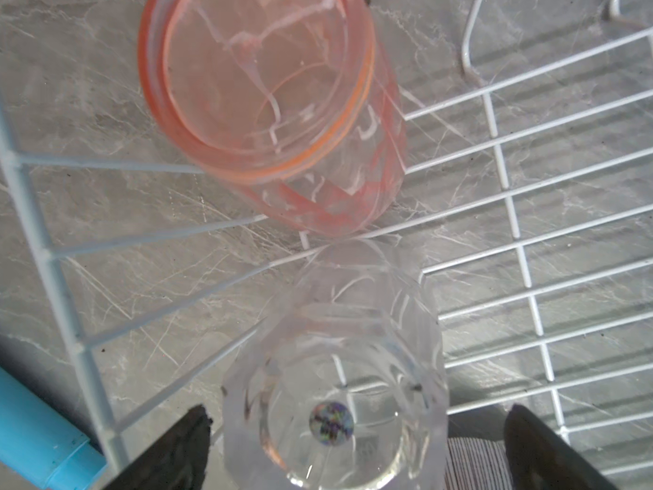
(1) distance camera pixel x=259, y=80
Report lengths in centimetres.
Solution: 8.4 centimetres
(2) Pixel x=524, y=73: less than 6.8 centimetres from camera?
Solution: no
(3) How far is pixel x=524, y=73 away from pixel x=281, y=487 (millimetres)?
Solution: 214 millimetres
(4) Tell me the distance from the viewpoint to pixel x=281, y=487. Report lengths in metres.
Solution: 0.095 metres
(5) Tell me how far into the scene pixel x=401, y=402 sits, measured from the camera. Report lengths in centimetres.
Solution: 8.6 centimetres
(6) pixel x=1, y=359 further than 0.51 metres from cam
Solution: no
